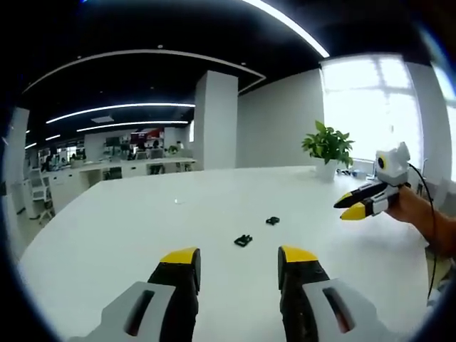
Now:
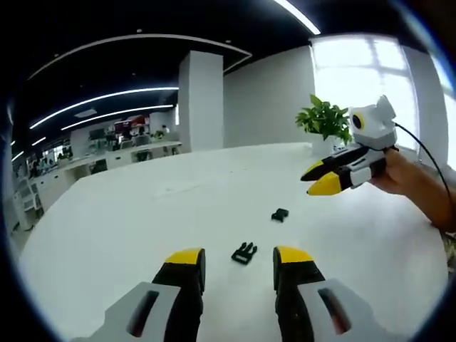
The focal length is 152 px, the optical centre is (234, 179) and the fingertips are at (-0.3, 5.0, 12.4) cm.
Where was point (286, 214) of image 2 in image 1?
[277, 221]
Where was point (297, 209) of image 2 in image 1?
[291, 219]
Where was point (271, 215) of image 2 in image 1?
[266, 220]
